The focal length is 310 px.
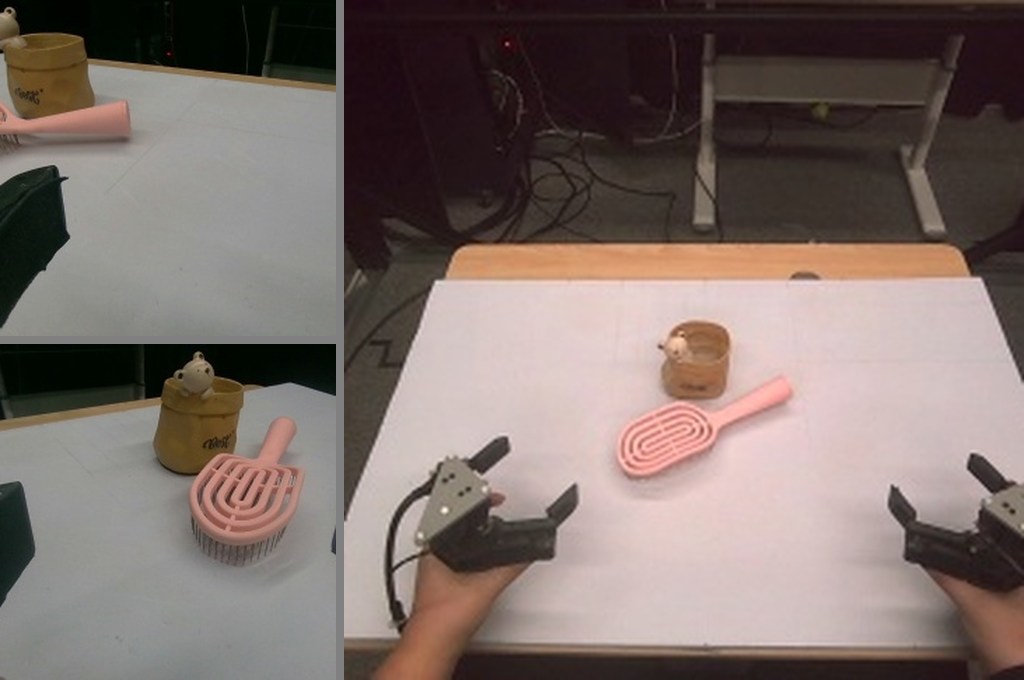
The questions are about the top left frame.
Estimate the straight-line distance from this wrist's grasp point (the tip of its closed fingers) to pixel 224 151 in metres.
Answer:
0.156

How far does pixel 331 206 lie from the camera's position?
0.197 metres

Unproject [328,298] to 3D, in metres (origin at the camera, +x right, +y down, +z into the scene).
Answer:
(0.078, 0.064, 0.143)

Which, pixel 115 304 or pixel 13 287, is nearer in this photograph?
pixel 13 287

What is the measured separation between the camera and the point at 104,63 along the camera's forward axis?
57.3 cm

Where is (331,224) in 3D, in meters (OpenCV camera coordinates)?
(0.102, 0.036, 0.184)

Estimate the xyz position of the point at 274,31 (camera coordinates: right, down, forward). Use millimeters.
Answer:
(531, -676, 1469)

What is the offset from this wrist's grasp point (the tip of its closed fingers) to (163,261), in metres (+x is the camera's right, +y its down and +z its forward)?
(-0.018, 0.045, 0.057)

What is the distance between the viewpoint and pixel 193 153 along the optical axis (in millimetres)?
264

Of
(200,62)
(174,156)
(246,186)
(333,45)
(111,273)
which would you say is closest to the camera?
(111,273)

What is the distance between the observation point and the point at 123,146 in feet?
0.918

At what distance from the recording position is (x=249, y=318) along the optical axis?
13.8 centimetres

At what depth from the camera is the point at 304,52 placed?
150.8 centimetres

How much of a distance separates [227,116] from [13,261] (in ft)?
0.931

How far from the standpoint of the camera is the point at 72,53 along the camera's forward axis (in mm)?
294

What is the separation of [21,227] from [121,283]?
0.100 metres

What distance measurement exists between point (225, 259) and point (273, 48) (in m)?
1.621

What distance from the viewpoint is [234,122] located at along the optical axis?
0.312 metres

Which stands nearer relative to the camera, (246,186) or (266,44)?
(246,186)

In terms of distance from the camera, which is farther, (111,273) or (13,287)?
(111,273)

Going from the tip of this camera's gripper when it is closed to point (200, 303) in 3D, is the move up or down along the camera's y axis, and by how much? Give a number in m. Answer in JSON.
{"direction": "down", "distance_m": 0.059}

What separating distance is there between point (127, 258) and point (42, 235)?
100 millimetres

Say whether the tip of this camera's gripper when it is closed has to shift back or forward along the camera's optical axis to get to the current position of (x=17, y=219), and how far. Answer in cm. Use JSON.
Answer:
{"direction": "back", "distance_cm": 4.3}

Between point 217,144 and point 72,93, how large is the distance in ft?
0.505

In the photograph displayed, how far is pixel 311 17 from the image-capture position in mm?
1417

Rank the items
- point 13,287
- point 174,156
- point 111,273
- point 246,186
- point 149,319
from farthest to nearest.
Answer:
point 174,156 > point 246,186 > point 111,273 > point 149,319 > point 13,287

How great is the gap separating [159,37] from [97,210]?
1.957 meters
